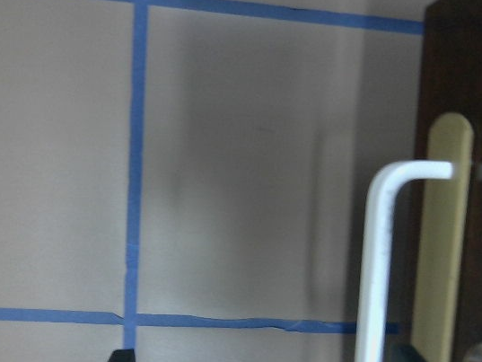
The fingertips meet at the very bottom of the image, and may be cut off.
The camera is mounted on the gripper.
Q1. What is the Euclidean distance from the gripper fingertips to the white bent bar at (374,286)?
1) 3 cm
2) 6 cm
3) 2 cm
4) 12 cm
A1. 2)

